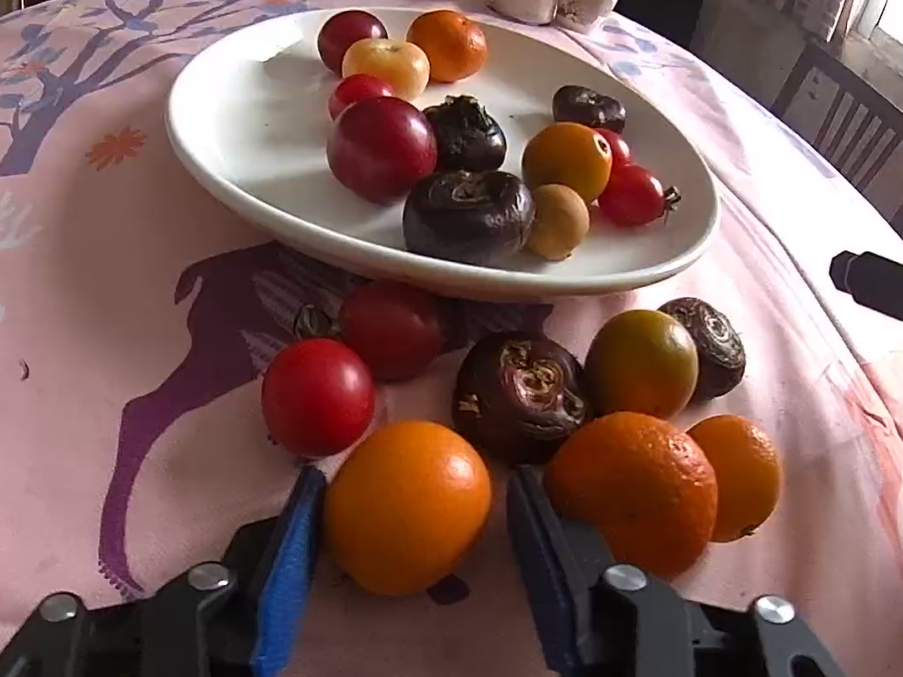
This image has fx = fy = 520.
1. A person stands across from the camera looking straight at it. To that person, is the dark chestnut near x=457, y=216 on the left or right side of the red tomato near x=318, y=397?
left
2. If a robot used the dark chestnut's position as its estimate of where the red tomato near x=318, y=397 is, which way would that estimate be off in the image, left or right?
right
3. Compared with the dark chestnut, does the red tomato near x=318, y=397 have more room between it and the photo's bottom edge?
no
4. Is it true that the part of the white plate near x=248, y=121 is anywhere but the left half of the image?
no
